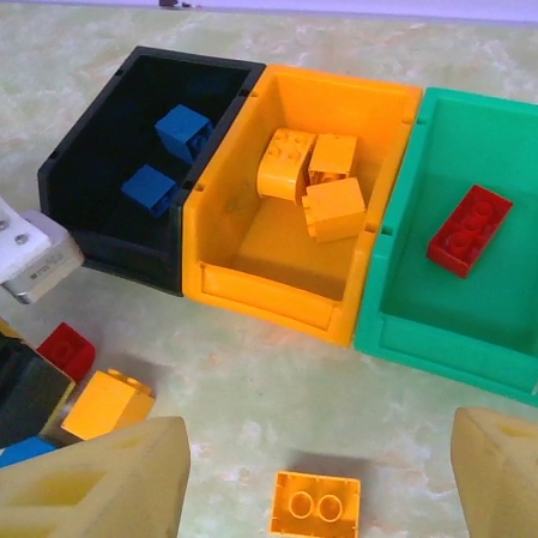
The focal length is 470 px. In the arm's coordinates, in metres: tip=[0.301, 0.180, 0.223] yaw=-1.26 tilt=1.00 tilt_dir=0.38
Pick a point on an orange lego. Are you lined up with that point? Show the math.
Orange lego: pixel (315, 508)
Spot straight below the gripper: (361, 504)
Offset right in the image ≈ -0.026 m
Offset up in the image ≈ -0.001 m
Image right, in the arm's axes = (cos(yaw), sin(yaw)) = (cos(-1.26), sin(-1.26)) = (0.306, -0.952)
Image up, in the arm's axes = (-sin(yaw), cos(yaw)) = (0.952, 0.306)
Move = offset right · image right + offset up · image up = -0.026 · (0.306, -0.952) + (-0.001) · (0.952, 0.306) = (-0.009, 0.024) m
Target = tip + move = (0.301, 0.180) + (-0.009, 0.024) = (0.292, 0.204) m
Length of the move = √((-0.009)² + 0.024²) = 0.026 m
Lined up (within 0.02 m)? 0.026 ≥ 0.02, so no
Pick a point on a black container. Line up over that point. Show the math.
Black container: pixel (85, 173)
Spot straight below the gripper: (361, 504)
Offset right in the image ≈ -0.194 m
Offset up in the image ≈ 0.227 m
Image right, in the arm's axes = (cos(yaw), sin(yaw)) = (cos(-1.26), sin(-1.26)) = (0.306, -0.952)
Image up, in the arm's axes = (-sin(yaw), cos(yaw)) = (0.952, 0.306)
Move = offset right · image right + offset up · image up = -0.194 · (0.306, -0.952) + 0.227 · (0.952, 0.306) = (0.157, 0.254) m
Target = tip + move = (0.301, 0.180) + (0.157, 0.254) = (0.458, 0.434) m
Length of the move = √(0.157² + 0.254²) = 0.299 m
Already lined up (within 0.02 m)? 0.299 ≥ 0.02, so no
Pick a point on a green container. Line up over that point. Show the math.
Green container: pixel (487, 360)
Spot straight below the gripper: (361, 504)
Offset right in the image ≈ 0.077 m
Offset up in the image ≈ 0.070 m
Image right, in the arm's axes = (cos(yaw), sin(yaw)) = (cos(-1.26), sin(-1.26)) = (0.306, -0.952)
Image up, in the arm's axes = (-sin(yaw), cos(yaw)) = (0.952, 0.306)
Move = offset right · image right + offset up · image up = 0.077 · (0.306, -0.952) + 0.070 · (0.952, 0.306) = (0.090, -0.052) m
Target = tip + move = (0.301, 0.180) + (0.090, -0.052) = (0.391, 0.128) m
Length of the move = √(0.090² + (-0.052)²) = 0.104 m
Already lined up (within 0.02 m)? 0.104 ≥ 0.02, so no
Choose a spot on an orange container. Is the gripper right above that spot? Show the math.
Orange container: pixel (284, 292)
Spot straight below the gripper: (361, 504)
Offset right in the image ≈ -0.039 m
Offset up in the image ≈ 0.118 m
Image right, in the arm's axes = (cos(yaw), sin(yaw)) = (cos(-1.26), sin(-1.26)) = (0.306, -0.952)
Image up, in the arm's axes = (-sin(yaw), cos(yaw)) = (0.952, 0.306)
Move = offset right · image right + offset up · image up = -0.039 · (0.306, -0.952) + 0.118 · (0.952, 0.306) = (0.100, 0.073) m
Target = tip + move = (0.301, 0.180) + (0.100, 0.073) = (0.401, 0.253) m
Length of the move = √(0.100² + 0.073²) = 0.124 m
Lined up (within 0.02 m)? 0.124 ≥ 0.02, so no
